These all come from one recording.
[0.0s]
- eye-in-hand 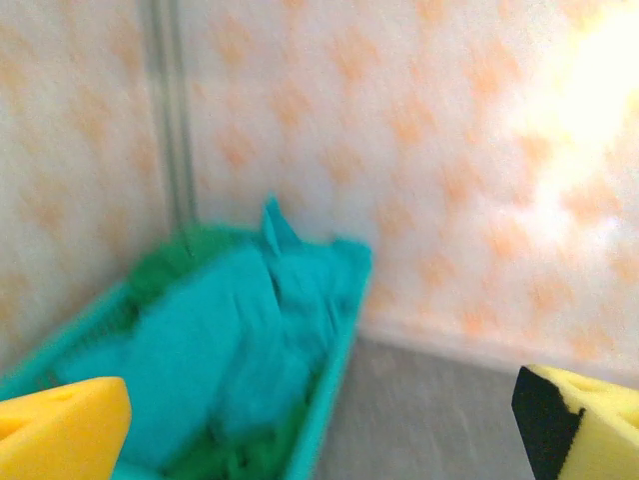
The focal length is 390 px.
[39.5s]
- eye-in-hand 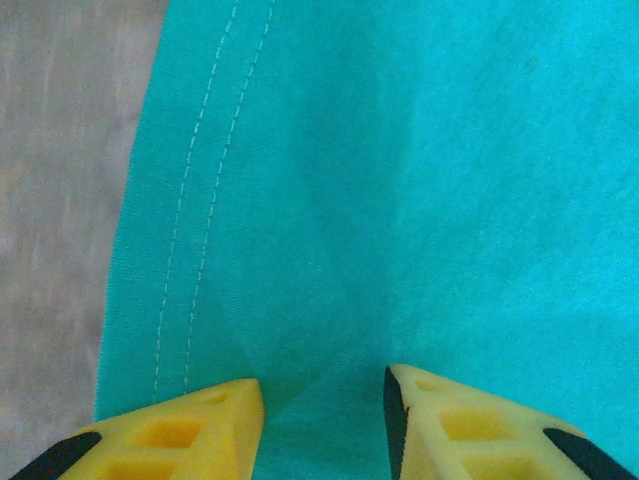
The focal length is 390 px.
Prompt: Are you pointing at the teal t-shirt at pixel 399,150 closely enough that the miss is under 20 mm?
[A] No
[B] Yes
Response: [A]

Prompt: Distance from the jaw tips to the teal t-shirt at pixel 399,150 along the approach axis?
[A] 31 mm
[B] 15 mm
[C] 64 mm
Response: [B]

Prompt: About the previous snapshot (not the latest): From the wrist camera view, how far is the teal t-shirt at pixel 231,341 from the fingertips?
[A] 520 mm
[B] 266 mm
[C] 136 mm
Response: [B]

